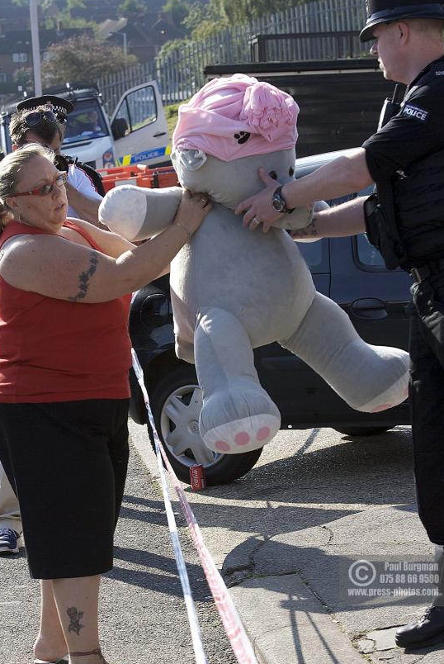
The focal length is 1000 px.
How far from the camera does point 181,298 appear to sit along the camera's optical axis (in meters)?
3.67

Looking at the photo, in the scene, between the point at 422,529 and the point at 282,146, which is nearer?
the point at 282,146

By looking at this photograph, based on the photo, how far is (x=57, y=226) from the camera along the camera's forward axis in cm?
364

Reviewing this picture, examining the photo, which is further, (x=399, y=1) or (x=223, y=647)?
(x=223, y=647)

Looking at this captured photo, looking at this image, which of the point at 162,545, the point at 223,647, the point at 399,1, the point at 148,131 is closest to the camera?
the point at 399,1

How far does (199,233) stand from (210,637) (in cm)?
176

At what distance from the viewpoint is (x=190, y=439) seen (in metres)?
6.18

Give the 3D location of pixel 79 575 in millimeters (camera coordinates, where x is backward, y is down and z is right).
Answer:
(-3575, 868, -509)

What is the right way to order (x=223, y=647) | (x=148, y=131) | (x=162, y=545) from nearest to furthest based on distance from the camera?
(x=223, y=647) → (x=162, y=545) → (x=148, y=131)

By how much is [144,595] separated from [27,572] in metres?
0.67

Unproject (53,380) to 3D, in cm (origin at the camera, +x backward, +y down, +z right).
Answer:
(-355, 17, -60)

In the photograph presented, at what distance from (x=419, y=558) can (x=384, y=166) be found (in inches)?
76.2

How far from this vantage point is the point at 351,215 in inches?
143

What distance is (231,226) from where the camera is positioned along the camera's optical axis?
358cm

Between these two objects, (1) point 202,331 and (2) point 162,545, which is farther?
(2) point 162,545

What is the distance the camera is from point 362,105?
546 inches

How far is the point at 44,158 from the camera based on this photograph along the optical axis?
12.0 ft

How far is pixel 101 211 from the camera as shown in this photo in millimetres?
3564

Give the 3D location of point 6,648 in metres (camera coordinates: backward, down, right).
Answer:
(-4.17, 1.32, -0.90)

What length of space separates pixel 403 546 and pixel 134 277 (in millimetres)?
1931

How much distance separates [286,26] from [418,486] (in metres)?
22.7

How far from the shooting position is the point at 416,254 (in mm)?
3318

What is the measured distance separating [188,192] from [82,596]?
1512mm
